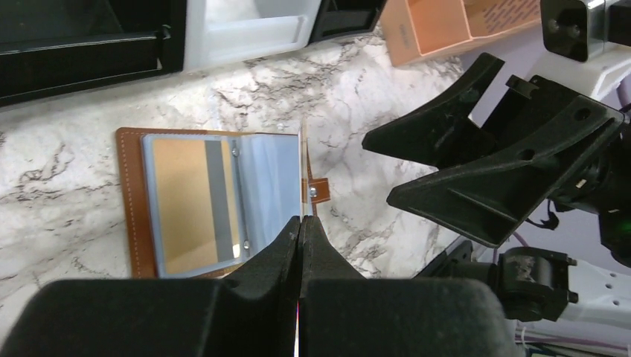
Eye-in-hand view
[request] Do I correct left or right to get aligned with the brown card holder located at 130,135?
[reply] left
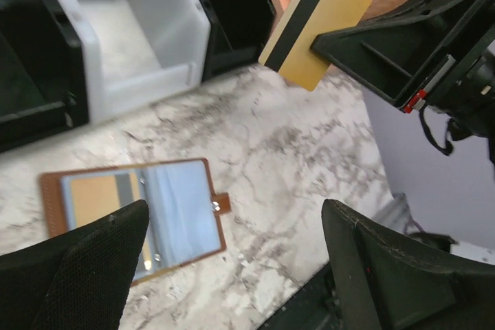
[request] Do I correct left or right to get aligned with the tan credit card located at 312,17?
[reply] right
